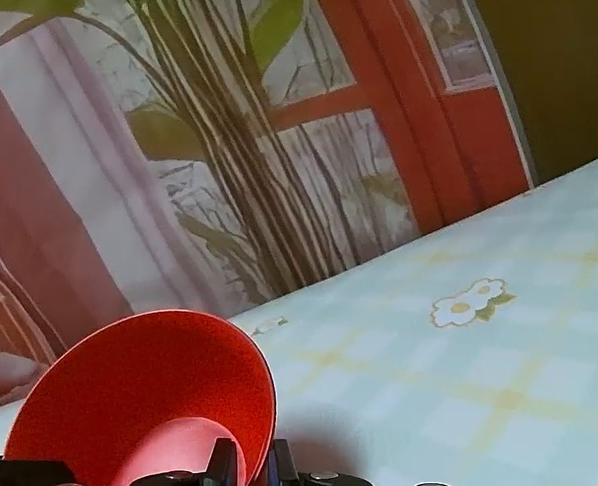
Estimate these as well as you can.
<question>How far is the red bowl @ (153,396) from where the picture was taken? Use a full sentence.</question>
<answer>In camera coordinates, the red bowl @ (153,396) has a depth of 8.4 in.</answer>
<question>distance from the flowered worktop @ (578,376) to the red bowl @ (153,396)? Use a full sentence.</question>
<answer>The straight-line distance between the flowered worktop @ (578,376) and the red bowl @ (153,396) is 7.1 in.</answer>
<question>Estimate the camera's range to the flowered worktop @ (578,376). Use a full sentence.</question>
<answer>The camera sees the flowered worktop @ (578,376) at a depth of 6.5 in.</answer>
<question>Where along the depth axis is the spot at (160,186), counting from the camera? Use a full sentence.</question>
<answer>Relative to the camera, the spot at (160,186) sits at a depth of 17.5 in.</answer>
<question>Give me the depth of the spot at (29,54). Use a full sentence.</question>
<answer>By my estimate, the spot at (29,54) is 15.8 in from the camera.</answer>
<question>Where along the depth axis is the spot at (455,357), counting from the camera? Use a full sentence.</question>
<answer>The camera is separated from the spot at (455,357) by 8.4 in.</answer>
